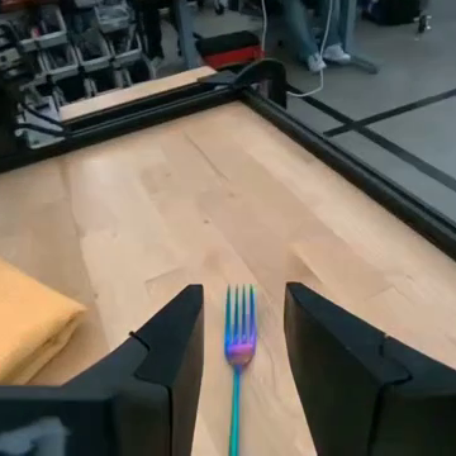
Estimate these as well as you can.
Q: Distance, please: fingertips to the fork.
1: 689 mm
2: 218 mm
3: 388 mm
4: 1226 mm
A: 2
